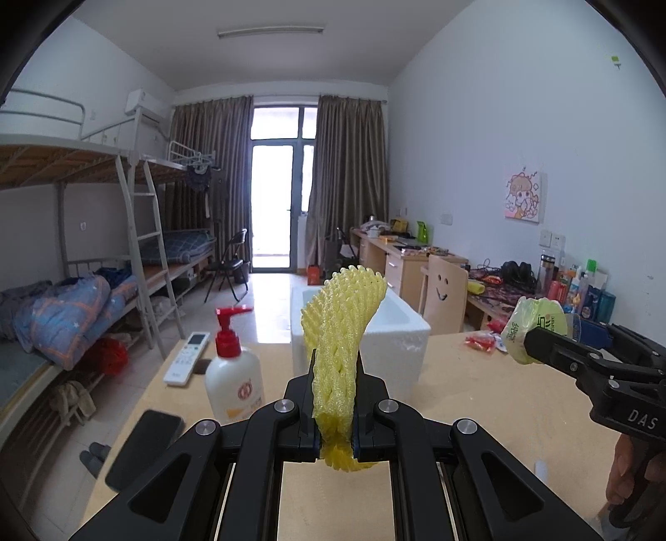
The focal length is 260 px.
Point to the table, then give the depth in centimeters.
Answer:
[479,400], 38.2 centimeters

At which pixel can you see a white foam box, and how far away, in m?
(375, 333), 0.292 m

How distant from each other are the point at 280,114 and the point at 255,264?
7.742ft

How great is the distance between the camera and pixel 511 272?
3.581 feet

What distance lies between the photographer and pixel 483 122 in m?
1.330

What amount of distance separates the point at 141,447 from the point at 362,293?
36.2 cm

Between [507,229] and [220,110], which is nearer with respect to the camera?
[507,229]

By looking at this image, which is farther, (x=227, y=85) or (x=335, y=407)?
(x=227, y=85)

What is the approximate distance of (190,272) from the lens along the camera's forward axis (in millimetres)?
2717

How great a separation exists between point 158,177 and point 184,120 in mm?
1298

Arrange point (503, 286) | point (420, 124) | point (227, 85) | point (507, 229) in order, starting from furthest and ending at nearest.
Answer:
point (227, 85) → point (420, 124) → point (507, 229) → point (503, 286)

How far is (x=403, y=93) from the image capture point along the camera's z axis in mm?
2568

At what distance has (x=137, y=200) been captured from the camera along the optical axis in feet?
8.000

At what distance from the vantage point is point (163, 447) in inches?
9.33

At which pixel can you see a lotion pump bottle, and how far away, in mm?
(235, 375), 250 mm

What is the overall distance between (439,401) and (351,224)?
3.389 metres

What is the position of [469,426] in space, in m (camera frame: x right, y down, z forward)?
(0.043, 0.043, 0.065)

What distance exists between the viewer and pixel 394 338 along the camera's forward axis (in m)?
0.299

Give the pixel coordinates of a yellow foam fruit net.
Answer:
(341, 333)

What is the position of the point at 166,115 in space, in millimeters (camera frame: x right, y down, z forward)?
(-2503, -2597, 2512)

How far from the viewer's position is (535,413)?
32.0cm
